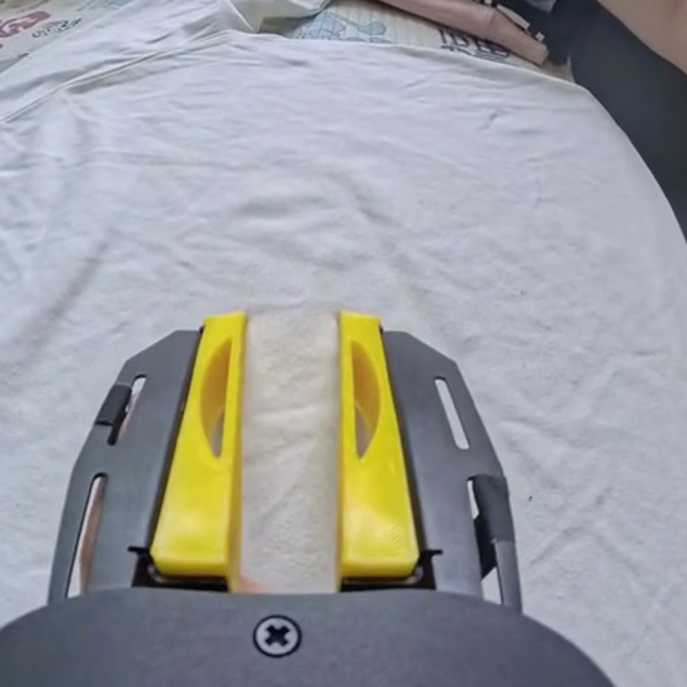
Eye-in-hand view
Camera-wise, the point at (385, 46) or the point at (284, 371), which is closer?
point at (284, 371)
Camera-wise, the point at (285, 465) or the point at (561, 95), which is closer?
point at (285, 465)
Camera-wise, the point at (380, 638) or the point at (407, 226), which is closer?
point at (380, 638)
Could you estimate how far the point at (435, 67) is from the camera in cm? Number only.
37.8
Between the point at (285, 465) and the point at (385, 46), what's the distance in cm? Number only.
43.8
